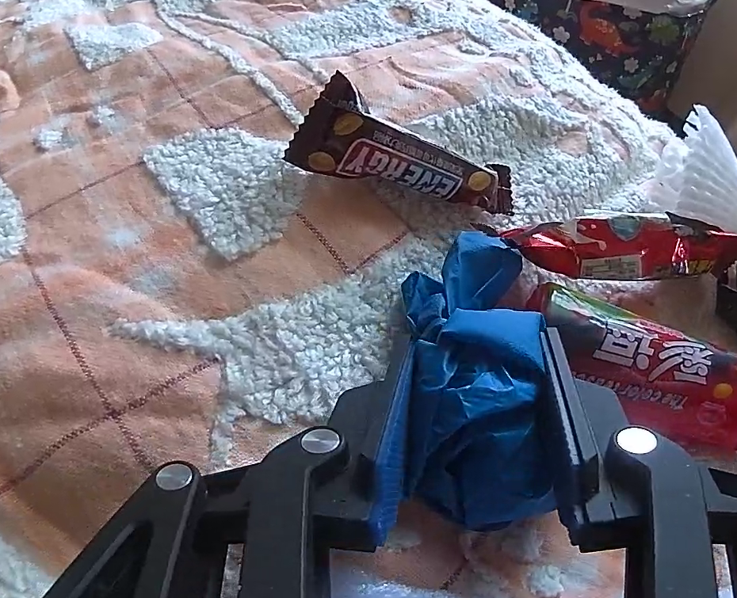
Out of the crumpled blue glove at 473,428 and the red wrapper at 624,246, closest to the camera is the crumpled blue glove.
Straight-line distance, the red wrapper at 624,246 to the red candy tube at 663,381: 5.0 cm.
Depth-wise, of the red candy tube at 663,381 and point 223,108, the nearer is the red candy tube at 663,381.
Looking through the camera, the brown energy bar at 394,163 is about 14.9 cm away.
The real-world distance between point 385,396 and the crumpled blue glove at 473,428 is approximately 1.9 cm.
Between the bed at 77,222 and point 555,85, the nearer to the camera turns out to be the bed at 77,222.
